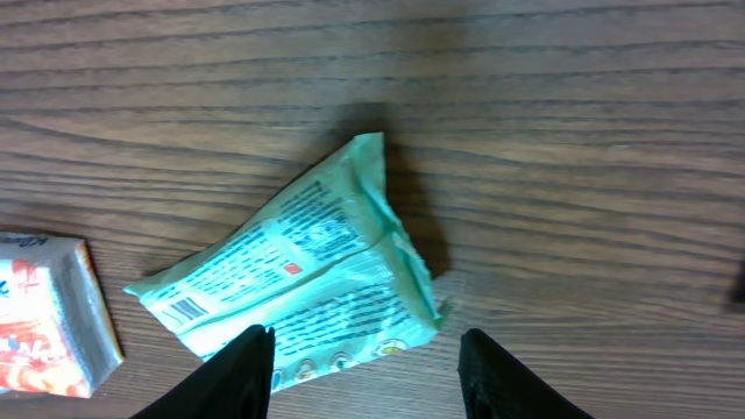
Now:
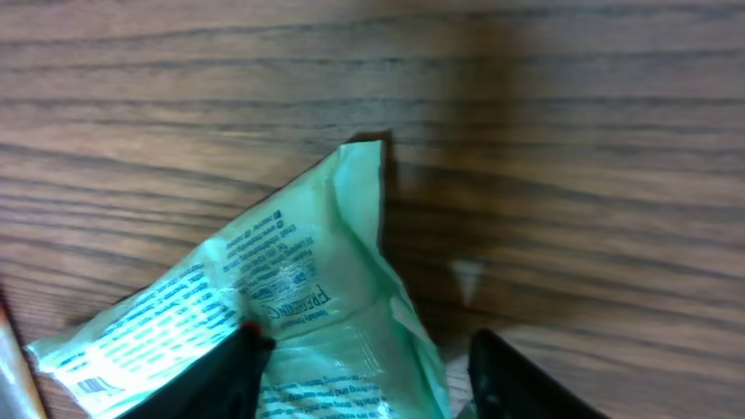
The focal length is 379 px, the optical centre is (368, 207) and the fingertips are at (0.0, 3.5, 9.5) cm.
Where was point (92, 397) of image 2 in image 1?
[176, 319]
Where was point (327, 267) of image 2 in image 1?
[353, 215]
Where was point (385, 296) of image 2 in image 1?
[390, 231]
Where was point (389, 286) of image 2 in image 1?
[391, 225]
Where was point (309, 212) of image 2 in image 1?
[339, 180]
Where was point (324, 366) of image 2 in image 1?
[353, 281]
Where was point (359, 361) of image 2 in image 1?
[377, 274]
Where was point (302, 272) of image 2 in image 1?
[332, 223]
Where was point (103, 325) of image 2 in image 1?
[187, 268]
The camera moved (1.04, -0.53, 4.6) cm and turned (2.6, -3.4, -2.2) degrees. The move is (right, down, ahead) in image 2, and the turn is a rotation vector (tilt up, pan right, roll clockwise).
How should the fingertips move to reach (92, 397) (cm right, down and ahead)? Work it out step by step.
In image 1: (176, 319)
Lens distortion: small
Corrected for the turn = (176, 319) rotated by (-2.6, 3.4, 2.2) degrees = (197, 328)
Disparity in x = 197 - 92 = 105 px
Pixels from centre = 197 - 368 = -171 px
Depth = (focal length × move right - pixels from centre × move ahead) / disparity = (379 × 1.04 - (-171) × 4.6) / 105 = (394.16 - (-786.6)) / 105 = 1180.76 / 105 = 11.2 cm
Right of the camera ≈ -8.3 cm
Down from the camera ≈ 5.7 cm
From the fingertips = (right, down, depth) - fingertips = (-8.3, 5.7, 11.2) - (0.0, 3.5, 9.5) = (-8.3, 2.2, 1.7) cm
Would closing now pinch that exact spot? no
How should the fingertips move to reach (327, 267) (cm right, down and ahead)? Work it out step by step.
In image 1: (353, 215)
Lens distortion: small
Corrected for the turn = (353, 215) rotated by (-2.6, 3.4, 2.2) degrees = (375, 232)
Disparity in x = 375 - 327 = 48 px
Pixels from centre = 375 - 368 = 7 px
Depth = (focal length × move right - pixels from centre × move ahead) / disparity = (379 × 1.04 - 7 × 4.6) / 48 = (394.16 - 32.2) / 48 = 361.96 / 48 = 7.5 cm
Right of the camera = (x - centre x) × depth / focal length = (327 - 368) × 7.5 / 379 = -0.8 cm
Down from the camera = (y - centre y) × depth / focal length = (267 - 207) × 7.5 / 379 = 1.2 cm
From the fingertips = (right, down, depth) - fingertips = (-0.8, 1.2, 7.5) - (0.0, 3.5, 9.5) = (-0.8, -2.3, -2.0) cm
Would closing now pinch that exact spot? no
